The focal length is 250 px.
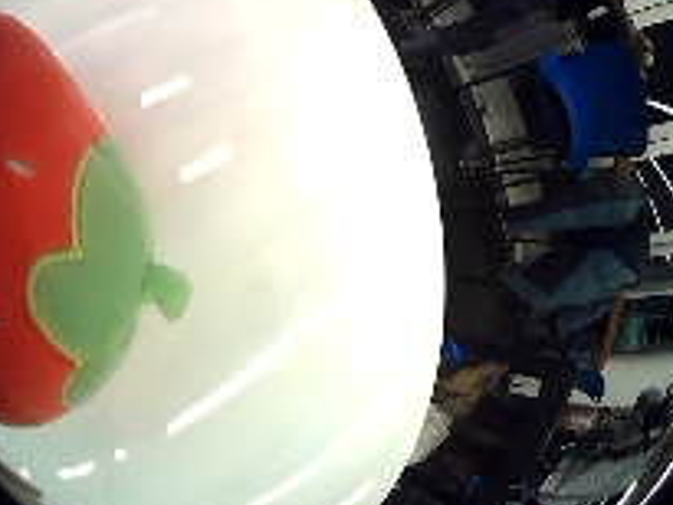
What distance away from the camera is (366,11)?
0.422ft

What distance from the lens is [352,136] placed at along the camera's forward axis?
135 mm

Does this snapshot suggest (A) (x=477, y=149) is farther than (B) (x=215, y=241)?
Yes

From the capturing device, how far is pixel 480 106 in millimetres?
1628

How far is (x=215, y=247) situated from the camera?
0.341 ft

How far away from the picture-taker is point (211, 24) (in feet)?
0.266

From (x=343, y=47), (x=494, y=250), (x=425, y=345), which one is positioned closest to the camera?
(x=343, y=47)

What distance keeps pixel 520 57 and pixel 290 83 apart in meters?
2.146

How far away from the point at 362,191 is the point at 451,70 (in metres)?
2.068

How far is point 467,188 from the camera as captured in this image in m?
1.568

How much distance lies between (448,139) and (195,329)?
5.684ft

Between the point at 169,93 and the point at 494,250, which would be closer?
the point at 169,93

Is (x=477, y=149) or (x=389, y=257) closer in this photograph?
(x=389, y=257)

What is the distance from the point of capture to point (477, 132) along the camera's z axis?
1.580 m

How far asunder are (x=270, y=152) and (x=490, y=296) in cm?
220.9

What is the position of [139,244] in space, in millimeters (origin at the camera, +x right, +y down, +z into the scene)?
(-55, 1, 58)

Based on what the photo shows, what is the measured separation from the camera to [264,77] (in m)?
0.102

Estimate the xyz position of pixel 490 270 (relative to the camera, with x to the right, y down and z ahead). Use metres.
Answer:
(1.225, 0.206, 1.823)

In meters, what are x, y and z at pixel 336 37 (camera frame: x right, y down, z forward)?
(0.001, -0.138, 0.120)

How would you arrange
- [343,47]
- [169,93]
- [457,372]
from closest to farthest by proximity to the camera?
[169,93] < [343,47] < [457,372]

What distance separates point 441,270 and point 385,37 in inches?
7.59

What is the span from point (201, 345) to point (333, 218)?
0.092 meters

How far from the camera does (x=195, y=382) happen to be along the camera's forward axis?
106mm
